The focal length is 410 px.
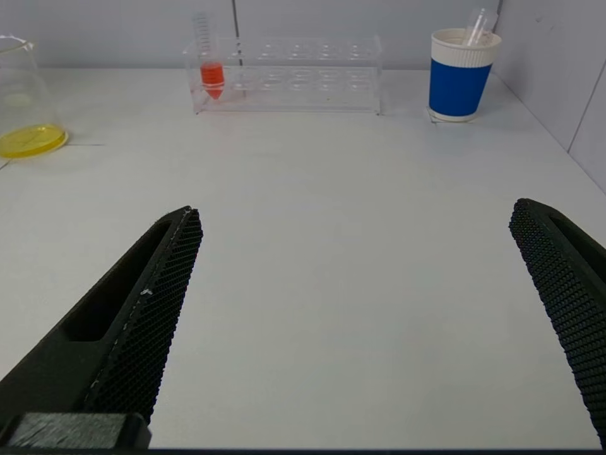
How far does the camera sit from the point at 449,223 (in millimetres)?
341

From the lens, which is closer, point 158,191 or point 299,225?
point 299,225

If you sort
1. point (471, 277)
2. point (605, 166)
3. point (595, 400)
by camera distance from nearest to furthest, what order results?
point (595, 400) < point (471, 277) < point (605, 166)

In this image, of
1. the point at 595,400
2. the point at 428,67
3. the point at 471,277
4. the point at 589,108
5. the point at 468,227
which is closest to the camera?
the point at 595,400

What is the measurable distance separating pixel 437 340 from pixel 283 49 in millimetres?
552

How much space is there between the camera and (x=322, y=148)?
1.467 ft

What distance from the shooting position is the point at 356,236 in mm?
331

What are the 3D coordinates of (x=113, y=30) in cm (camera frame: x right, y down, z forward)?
(-29.4, -30.8, 65.7)

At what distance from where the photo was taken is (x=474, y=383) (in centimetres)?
22.6

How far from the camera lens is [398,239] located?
326mm

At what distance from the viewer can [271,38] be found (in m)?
0.65

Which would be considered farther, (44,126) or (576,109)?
(44,126)

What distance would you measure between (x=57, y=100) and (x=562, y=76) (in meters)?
0.64

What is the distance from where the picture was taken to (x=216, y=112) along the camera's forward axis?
0.53 meters

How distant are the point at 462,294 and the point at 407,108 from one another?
0.32 metres

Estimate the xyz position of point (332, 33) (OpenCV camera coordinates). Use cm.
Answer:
(4.6, -30.1, 64.0)

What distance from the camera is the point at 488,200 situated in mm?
365

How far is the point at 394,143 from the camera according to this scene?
45.4 centimetres

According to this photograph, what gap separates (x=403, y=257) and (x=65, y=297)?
24.2cm

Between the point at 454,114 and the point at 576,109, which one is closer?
the point at 576,109

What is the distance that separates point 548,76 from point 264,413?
487mm

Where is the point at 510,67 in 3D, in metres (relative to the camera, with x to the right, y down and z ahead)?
(0.297, -0.228, 0.572)

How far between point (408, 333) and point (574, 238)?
172 millimetres
